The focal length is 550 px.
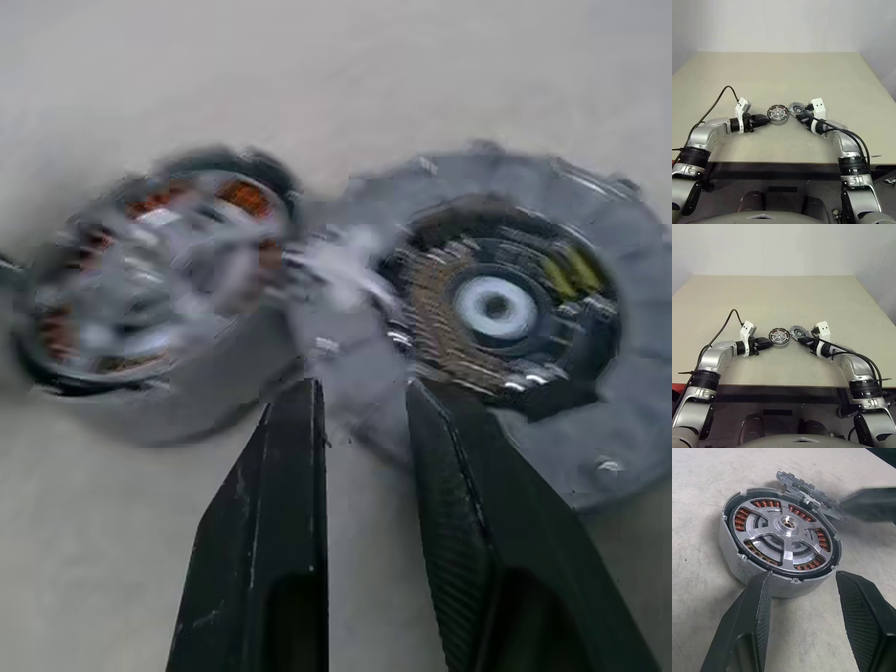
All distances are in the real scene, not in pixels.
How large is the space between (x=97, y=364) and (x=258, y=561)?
0.088 meters

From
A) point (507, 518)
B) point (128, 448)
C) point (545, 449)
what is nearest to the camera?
point (507, 518)

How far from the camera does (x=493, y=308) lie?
121 mm

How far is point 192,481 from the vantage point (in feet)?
0.441

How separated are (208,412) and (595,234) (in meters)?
0.097

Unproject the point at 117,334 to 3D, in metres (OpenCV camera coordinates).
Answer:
(-0.054, 0.000, 0.133)

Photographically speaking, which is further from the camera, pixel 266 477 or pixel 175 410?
pixel 175 410

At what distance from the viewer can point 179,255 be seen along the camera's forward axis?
144 millimetres

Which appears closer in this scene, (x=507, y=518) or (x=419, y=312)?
(x=507, y=518)

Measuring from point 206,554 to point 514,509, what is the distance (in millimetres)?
35

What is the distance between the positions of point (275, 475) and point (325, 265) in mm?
66

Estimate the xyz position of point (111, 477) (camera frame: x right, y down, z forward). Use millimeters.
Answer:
(-59, 37, 140)

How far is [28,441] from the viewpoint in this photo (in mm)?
153

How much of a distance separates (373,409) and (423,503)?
0.026m

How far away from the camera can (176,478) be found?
136mm

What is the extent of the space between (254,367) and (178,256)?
0.037 metres

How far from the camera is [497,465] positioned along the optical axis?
0.232 ft

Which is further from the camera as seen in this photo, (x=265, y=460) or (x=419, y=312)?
(x=419, y=312)

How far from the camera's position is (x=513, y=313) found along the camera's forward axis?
120 mm

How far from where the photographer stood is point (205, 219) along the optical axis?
0.149 metres

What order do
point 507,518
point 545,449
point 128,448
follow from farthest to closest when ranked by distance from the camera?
point 128,448, point 545,449, point 507,518

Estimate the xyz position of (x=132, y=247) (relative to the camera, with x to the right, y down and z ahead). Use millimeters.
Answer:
(-56, -24, 149)

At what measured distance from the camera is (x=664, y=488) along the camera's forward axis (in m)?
0.110
